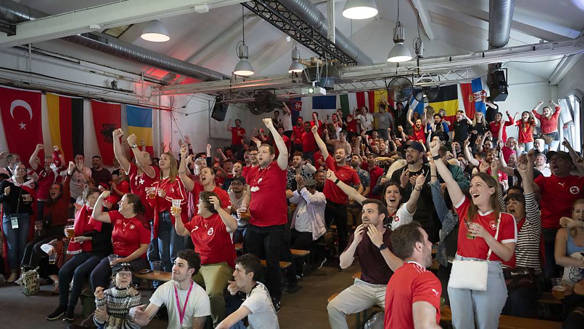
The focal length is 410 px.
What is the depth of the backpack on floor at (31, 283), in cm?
514.8
